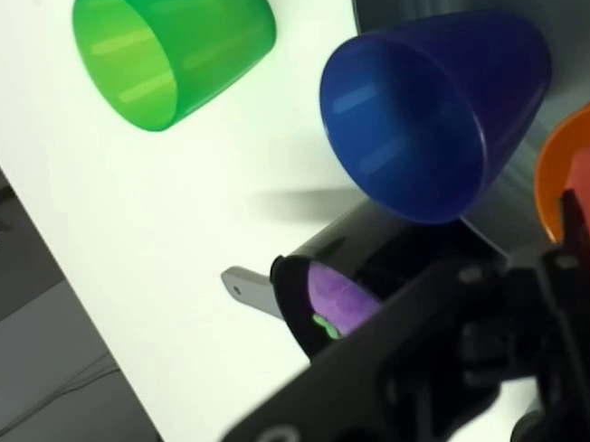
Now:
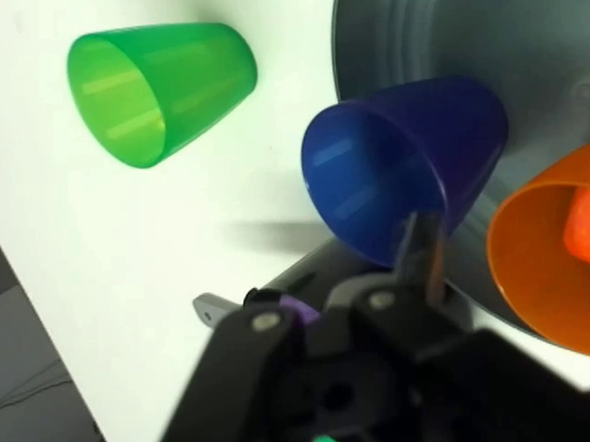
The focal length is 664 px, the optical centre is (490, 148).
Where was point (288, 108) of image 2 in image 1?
[308, 59]
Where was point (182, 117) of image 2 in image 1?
[194, 73]
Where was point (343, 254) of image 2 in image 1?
[377, 217]
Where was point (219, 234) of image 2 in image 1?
[247, 207]
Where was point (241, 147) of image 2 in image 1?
[263, 111]
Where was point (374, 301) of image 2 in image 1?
on the gripper
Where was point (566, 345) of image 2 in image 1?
out of view
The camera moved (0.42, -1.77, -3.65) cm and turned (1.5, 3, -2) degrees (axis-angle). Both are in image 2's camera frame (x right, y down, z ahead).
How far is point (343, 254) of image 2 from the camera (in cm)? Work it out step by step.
Same point in image 1: (377, 217)
Lens distortion: small
With the camera's turn undone = (377, 217) rotated by (-1.5, -3, 2) degrees = (338, 231)
Parallax in y = 231 - 254 = -23 px
Pixels from centre = 231 - 148 = 83 px
Depth = (focal length * move down - pixels from centre * move ahead) / parallax = (664 * (-1.77) - 83 * (-3.65)) / (-23) = (-1175.28 - (-302.95)) / (-23) = -872.33 / (-23) = 37.9 cm
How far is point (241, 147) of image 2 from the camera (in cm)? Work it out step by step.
Same point in image 1: (263, 111)
Lens distortion: small
With the camera's turn undone = (263, 111) rotated by (-1.5, -3, 2) degrees = (225, 119)
Parallax in y = 119 - 147 = -28 px
Pixels from centre = 119 - 148 = -29 px
Depth = (focal length * move down - pixels from centre * move ahead) / parallax = (664 * (-1.77) - (-29) * (-3.65)) / (-28) = (-1175.28 - 105.85) / (-28) = -1281.13 / (-28) = 45.8 cm
